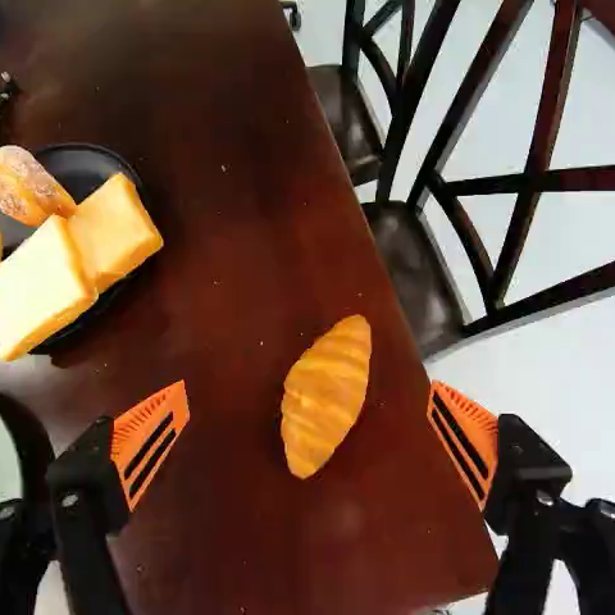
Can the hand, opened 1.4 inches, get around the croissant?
No
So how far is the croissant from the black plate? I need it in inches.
15.8 inches
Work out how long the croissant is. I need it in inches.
5.0 inches
